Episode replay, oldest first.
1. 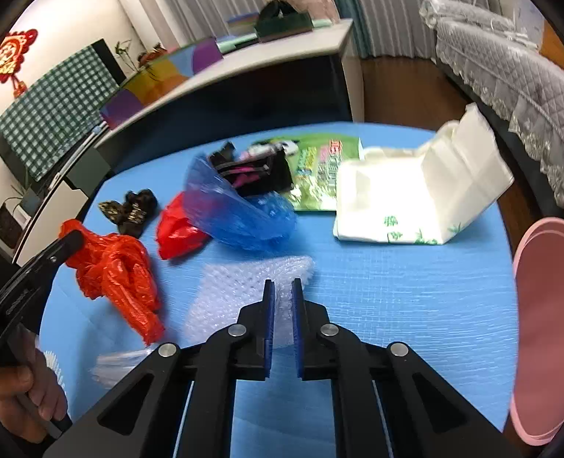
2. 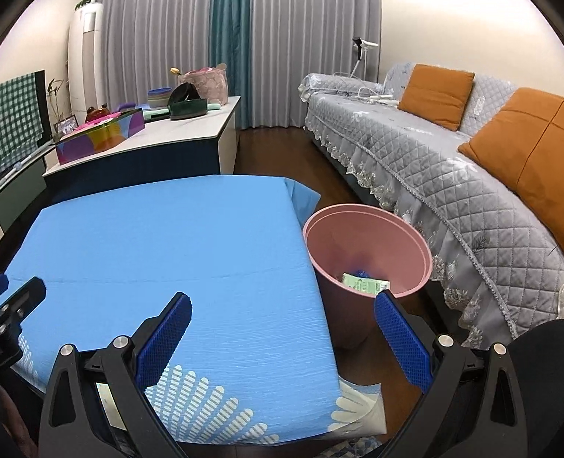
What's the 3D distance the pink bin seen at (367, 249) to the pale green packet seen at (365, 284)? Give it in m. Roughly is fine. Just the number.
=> 0.08
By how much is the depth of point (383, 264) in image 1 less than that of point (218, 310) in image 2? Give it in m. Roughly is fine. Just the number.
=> 0.10
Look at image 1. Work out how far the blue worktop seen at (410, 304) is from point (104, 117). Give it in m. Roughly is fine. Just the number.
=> 0.63
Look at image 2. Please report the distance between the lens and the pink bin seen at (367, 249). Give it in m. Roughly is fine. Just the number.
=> 0.51
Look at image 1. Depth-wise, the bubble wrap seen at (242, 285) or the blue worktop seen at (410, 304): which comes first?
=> blue worktop
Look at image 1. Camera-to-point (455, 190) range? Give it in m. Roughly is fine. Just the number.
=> 0.12
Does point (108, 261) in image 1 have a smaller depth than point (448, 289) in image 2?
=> Yep.
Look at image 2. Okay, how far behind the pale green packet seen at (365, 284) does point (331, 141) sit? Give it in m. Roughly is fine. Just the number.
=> 0.68
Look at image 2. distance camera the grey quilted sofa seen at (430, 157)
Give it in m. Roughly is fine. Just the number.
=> 0.48
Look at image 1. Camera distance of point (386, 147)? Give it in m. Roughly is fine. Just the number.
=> 0.20
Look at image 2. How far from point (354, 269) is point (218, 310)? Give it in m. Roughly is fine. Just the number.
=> 0.40
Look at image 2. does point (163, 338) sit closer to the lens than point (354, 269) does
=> Yep.
